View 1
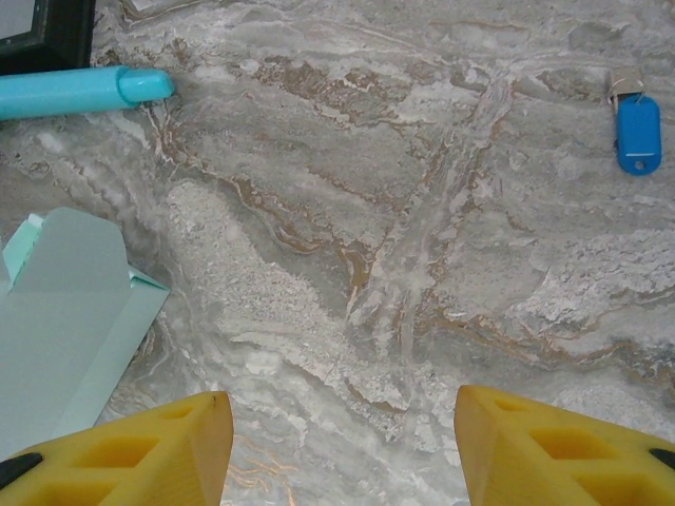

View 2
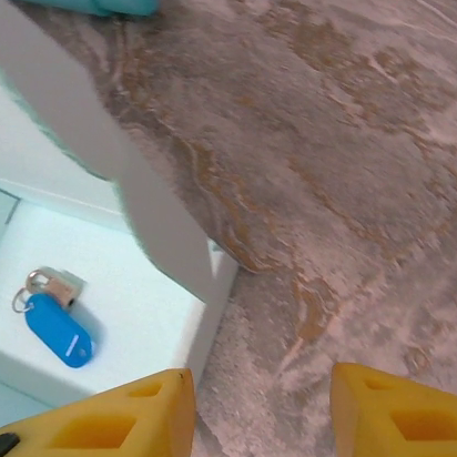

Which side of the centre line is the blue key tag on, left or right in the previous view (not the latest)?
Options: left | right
right
